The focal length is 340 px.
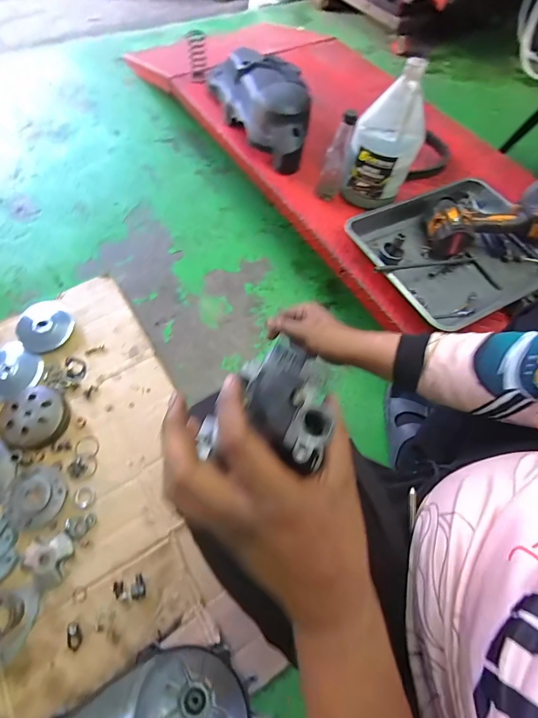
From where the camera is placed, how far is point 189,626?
0.57 meters

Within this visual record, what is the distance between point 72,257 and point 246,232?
49.6 centimetres

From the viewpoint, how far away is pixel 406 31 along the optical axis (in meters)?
1.55

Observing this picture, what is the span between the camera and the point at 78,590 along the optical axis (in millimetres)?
580

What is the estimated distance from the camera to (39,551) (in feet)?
1.95

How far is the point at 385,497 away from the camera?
341 mm

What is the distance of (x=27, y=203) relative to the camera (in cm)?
104.9

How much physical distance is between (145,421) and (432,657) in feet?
1.98

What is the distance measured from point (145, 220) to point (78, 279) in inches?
10.54

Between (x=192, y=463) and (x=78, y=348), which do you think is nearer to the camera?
(x=192, y=463)

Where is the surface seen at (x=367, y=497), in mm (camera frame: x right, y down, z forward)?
(88, 125, 319)

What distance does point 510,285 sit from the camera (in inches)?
31.93

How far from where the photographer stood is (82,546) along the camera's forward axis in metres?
0.61

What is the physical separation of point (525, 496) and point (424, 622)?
0.13 m

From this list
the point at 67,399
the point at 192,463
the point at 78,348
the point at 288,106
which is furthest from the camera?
the point at 288,106

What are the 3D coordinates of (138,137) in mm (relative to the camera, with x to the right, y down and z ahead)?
(-474, -796, 1200)

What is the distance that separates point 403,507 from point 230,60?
3.990 feet

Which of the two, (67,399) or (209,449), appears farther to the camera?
(67,399)

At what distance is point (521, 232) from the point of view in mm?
825

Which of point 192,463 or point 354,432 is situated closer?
point 192,463

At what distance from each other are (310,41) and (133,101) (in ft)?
2.41

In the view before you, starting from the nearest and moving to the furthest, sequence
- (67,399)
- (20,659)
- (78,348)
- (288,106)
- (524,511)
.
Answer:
(524,511) < (20,659) < (67,399) < (78,348) < (288,106)

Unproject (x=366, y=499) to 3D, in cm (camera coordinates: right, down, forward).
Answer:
(8.6, 12.7, 31.8)
